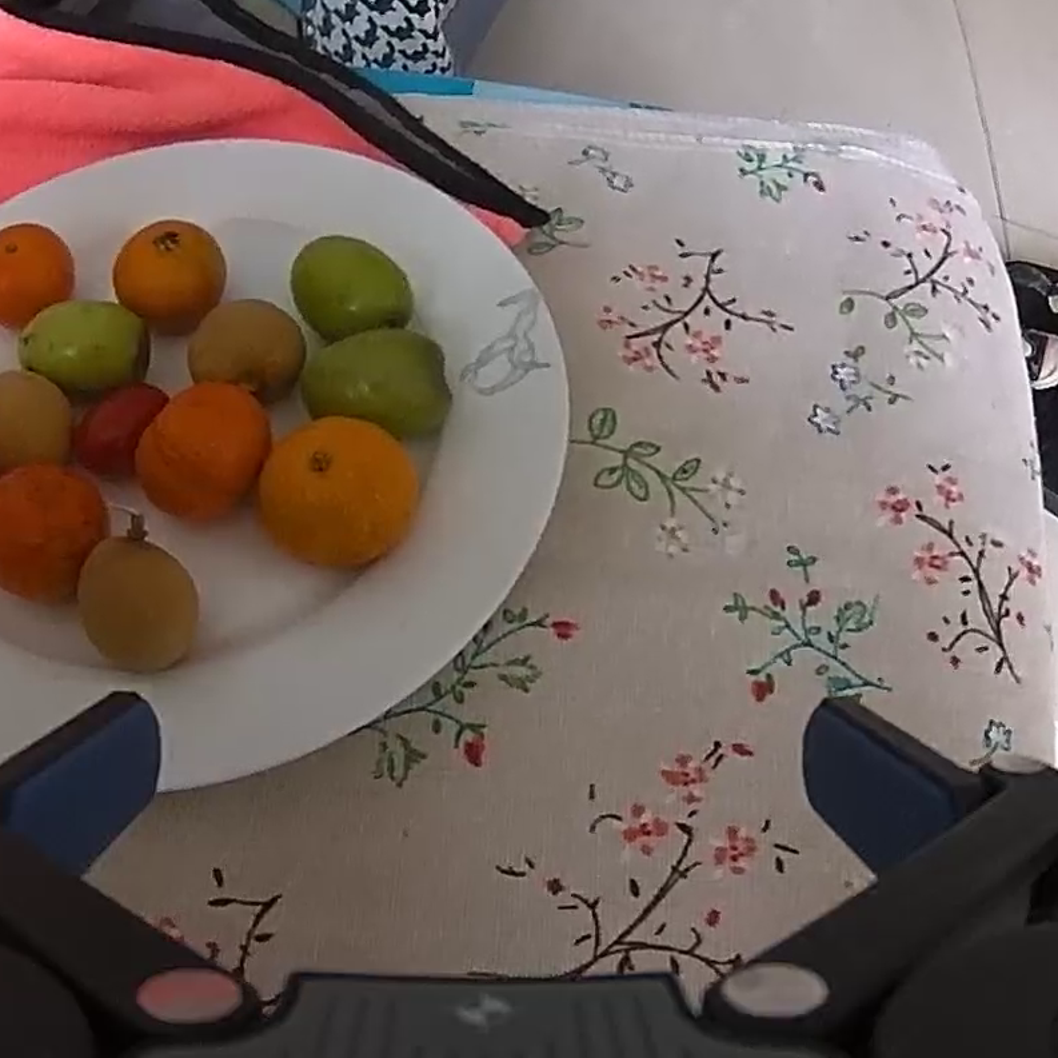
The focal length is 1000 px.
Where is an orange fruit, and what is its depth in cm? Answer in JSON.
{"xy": [342, 484], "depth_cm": 20.8}
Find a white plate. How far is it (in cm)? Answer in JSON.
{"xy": [304, 654], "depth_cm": 20.7}
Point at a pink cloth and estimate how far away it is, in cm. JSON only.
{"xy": [8, 106], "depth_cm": 29.1}
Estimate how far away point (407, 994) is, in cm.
5.6
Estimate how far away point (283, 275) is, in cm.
27.8
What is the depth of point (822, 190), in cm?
31.6
